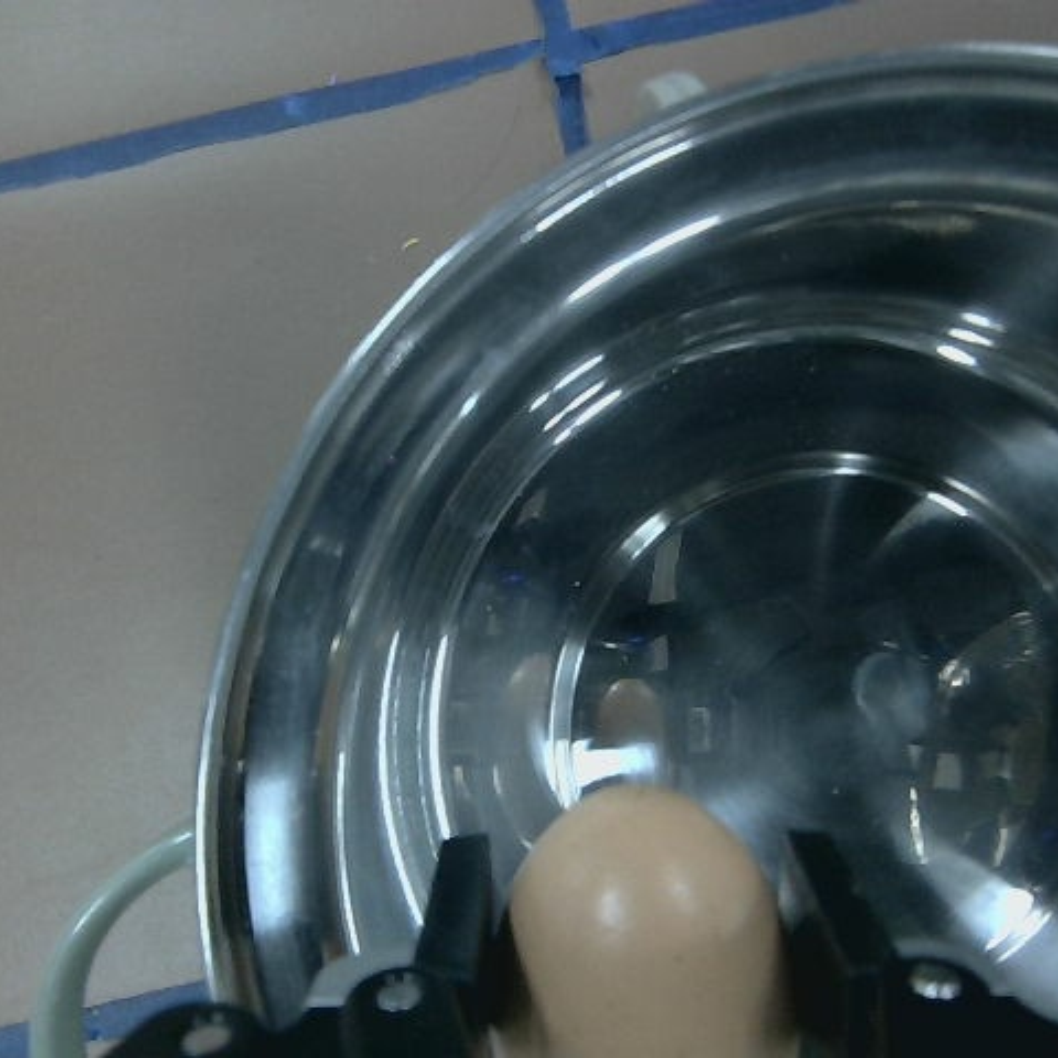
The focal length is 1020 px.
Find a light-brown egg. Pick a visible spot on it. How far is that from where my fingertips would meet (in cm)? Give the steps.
Where the fingertips would meet: pixel (634, 898), depth ≈ 16.0 cm
Light-brown egg: pixel (644, 915), depth ≈ 13.2 cm
Forward = object depth - fingertip depth = 13.2 - 16.0 = -2.8 cm
Right of the fingertips ≈ -0.1 cm
Down from the fingertips ≈ -0.8 cm
Total distance = √(forward² + right² + down²) = √((-2.8)² + (-0.1)² + (-0.8)²) = 2.9 cm
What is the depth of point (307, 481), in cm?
15.9
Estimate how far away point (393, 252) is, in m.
0.289
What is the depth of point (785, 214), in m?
0.179
